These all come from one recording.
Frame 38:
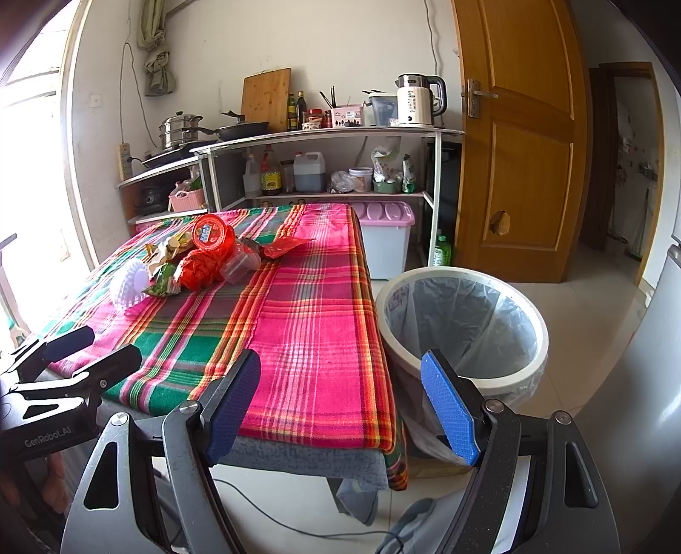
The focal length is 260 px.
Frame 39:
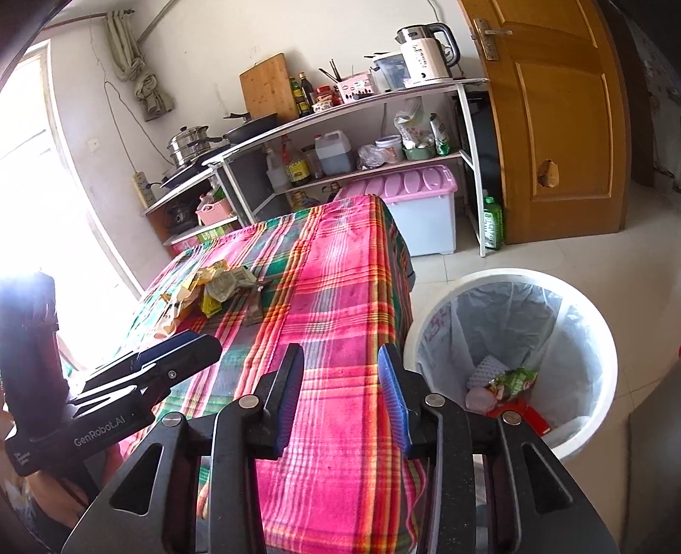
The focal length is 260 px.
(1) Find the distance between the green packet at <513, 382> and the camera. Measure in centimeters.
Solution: 29.6
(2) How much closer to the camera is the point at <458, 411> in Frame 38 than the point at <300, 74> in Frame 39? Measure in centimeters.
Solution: 90.7
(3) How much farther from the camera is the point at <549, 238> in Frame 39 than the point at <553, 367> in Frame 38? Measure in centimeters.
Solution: 20.5
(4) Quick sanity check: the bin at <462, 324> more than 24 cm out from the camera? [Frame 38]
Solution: yes
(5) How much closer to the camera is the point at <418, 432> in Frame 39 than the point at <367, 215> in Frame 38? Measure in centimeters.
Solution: 107.3
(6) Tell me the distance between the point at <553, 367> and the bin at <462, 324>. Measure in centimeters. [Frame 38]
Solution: 68.7
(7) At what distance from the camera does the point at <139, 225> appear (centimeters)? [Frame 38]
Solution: 123.0
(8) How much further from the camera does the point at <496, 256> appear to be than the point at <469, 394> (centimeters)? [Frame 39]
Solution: 64.8
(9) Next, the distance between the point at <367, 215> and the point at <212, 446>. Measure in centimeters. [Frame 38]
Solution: 115.2
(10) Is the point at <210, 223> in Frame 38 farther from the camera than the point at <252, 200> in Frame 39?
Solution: no
